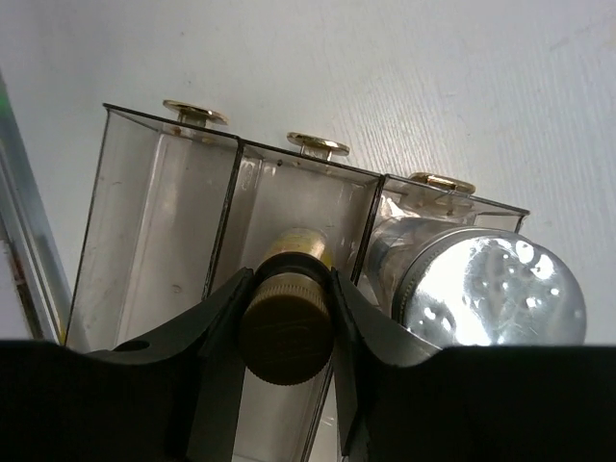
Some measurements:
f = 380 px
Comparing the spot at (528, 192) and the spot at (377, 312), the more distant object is the spot at (528, 192).
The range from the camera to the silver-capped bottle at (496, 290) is 11.6 centimetres.
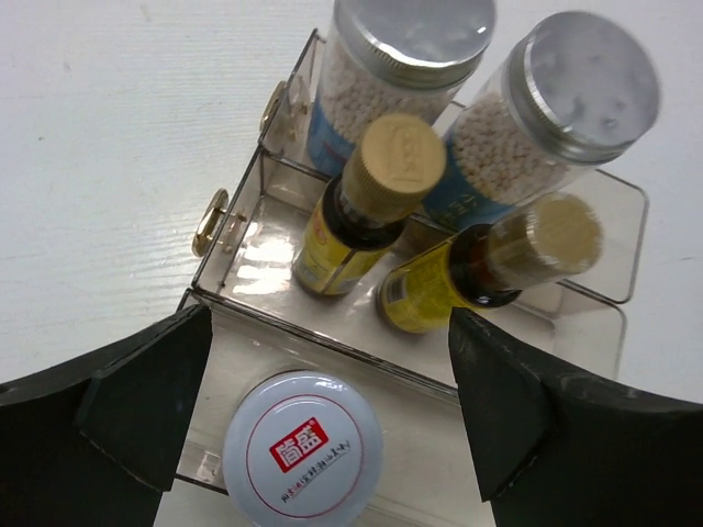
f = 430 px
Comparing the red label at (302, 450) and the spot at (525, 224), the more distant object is the red label at (302, 450).
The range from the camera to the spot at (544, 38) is 15.4 centimetres.
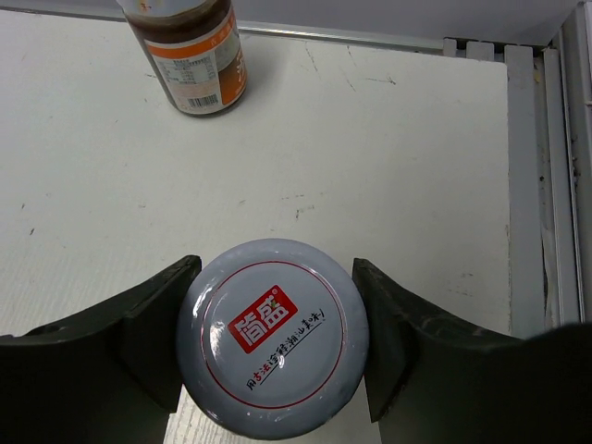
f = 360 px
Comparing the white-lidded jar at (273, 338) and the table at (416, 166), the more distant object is the table.
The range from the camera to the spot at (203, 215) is 23.3 centimetres.
